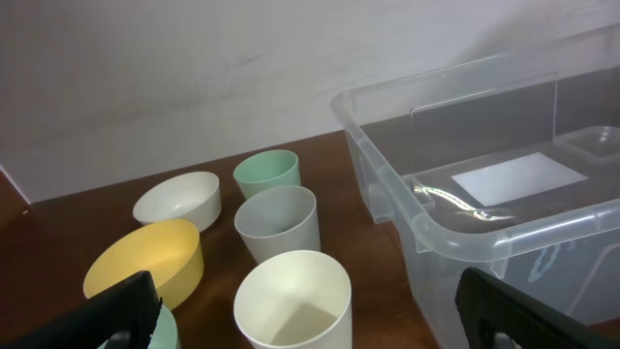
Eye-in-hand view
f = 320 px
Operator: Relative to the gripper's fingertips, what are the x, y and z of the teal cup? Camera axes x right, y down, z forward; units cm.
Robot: (-5.4, -4.0, 30.4)
